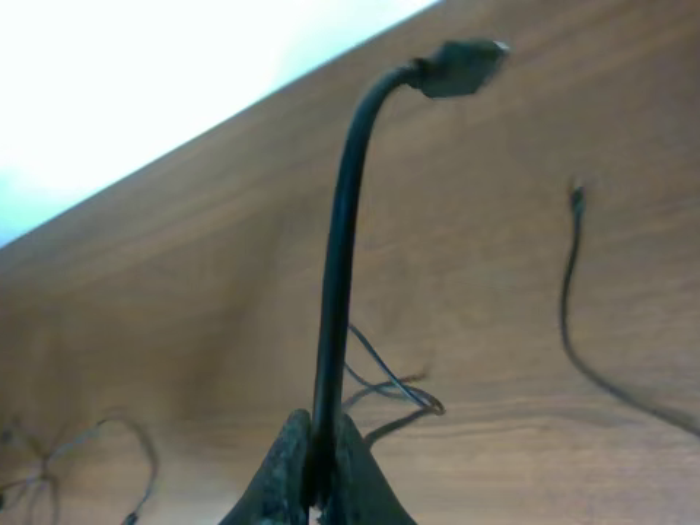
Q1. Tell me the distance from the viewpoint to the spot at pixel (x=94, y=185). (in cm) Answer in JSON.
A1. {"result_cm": 76.4}

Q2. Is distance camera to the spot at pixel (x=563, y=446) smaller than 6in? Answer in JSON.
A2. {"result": false}

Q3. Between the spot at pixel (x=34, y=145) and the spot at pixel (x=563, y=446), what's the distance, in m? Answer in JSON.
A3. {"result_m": 0.727}

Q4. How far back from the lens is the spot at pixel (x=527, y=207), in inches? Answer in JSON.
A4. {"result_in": 16.2}

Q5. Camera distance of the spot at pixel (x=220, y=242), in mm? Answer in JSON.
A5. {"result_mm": 604}

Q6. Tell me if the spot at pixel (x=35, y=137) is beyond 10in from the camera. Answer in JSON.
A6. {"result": true}

